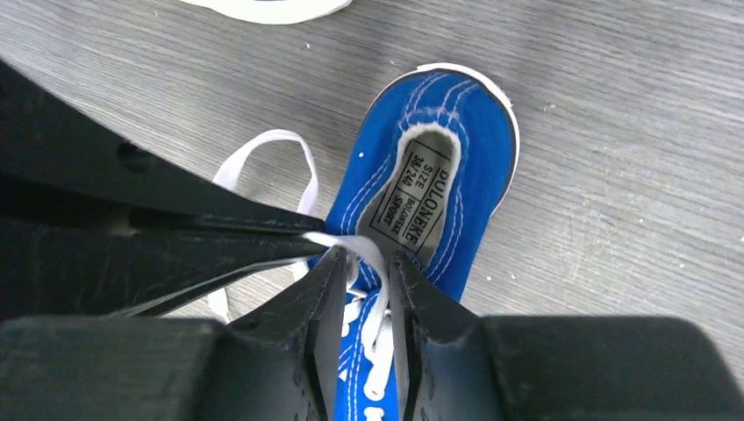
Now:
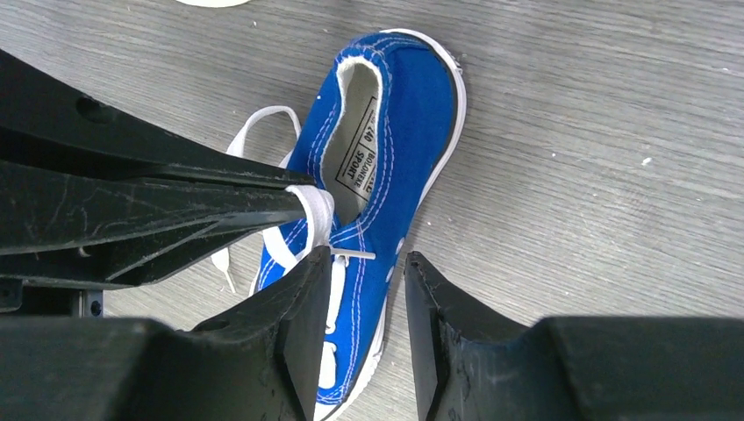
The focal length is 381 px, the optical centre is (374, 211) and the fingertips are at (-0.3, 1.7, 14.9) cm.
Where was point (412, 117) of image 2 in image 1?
[482, 176]
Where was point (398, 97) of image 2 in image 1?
[472, 158]
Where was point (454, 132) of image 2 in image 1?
[509, 182]
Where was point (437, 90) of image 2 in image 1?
[503, 141]
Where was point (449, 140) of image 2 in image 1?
[504, 192]
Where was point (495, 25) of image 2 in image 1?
[554, 66]
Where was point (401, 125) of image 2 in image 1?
[472, 188]
